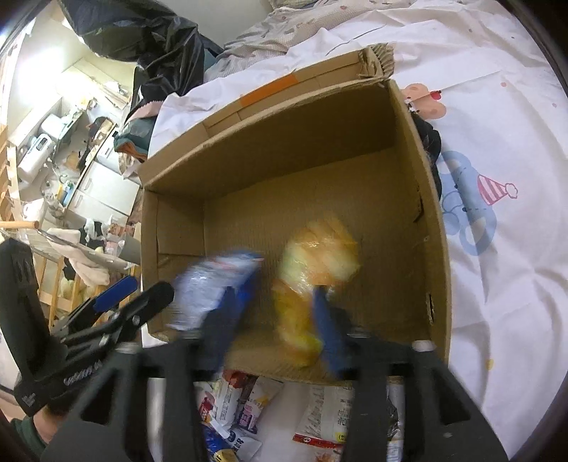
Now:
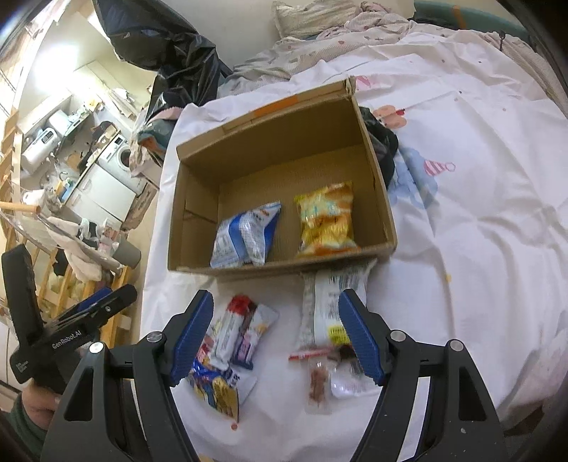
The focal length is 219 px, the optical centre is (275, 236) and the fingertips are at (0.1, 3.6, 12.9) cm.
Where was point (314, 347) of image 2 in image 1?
[320, 438]
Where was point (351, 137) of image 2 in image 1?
[382, 138]
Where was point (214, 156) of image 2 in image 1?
[191, 173]
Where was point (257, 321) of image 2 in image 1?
[257, 394]
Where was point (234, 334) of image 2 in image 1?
[233, 406]
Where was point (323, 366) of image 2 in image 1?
[329, 456]
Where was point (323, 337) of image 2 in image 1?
[330, 437]
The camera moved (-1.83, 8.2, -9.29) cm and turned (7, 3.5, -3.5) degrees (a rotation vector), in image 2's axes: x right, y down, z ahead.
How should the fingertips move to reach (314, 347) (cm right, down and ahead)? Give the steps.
In image 1: (320, 438)
Lens distortion: too large to triangulate
Depth by eye ≈ 20.0 cm
Right of the camera ≈ 4.0 cm
Down from the camera ≈ 11.2 cm
Offset = (right, down, depth) - fingertips = (4.0, 11.2, 20.0) - (0.1, 3.6, 12.9) = (3.9, 7.6, 7.1) cm
Between the fingers? no
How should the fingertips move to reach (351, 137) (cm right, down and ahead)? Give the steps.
In image 1: (382, 138)
Lens distortion: too large to triangulate
Depth by eye ≈ 27.8 cm
Right of the camera ≈ 11.0 cm
Down from the camera ≈ -14.2 cm
Offset = (right, down, depth) - fingertips = (11.0, -14.2, 27.8) - (0.1, 3.6, 12.9) = (10.9, -17.8, 14.9) cm
Between the fingers? no
